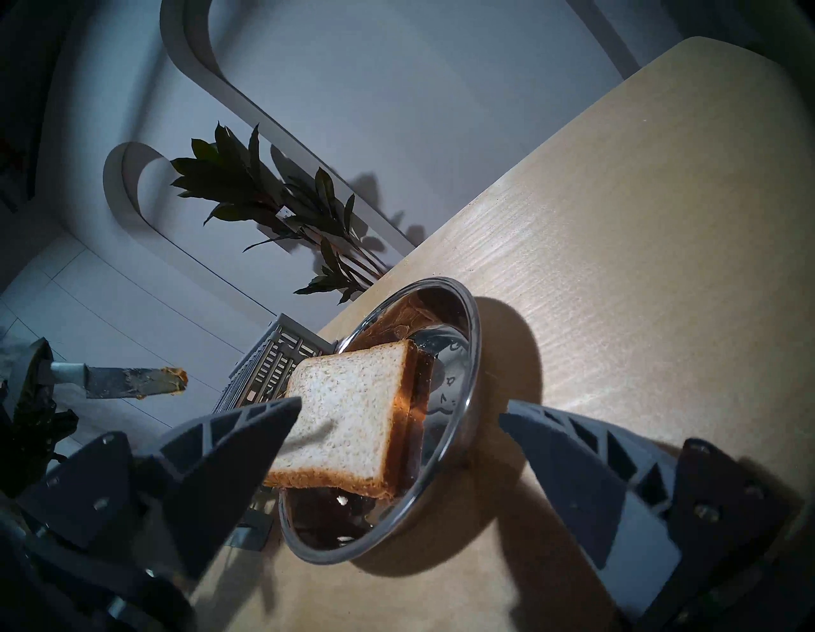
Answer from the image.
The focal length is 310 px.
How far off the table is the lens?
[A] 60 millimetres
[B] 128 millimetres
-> [B]
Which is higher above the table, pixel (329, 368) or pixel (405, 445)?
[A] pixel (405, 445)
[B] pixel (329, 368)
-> [B]
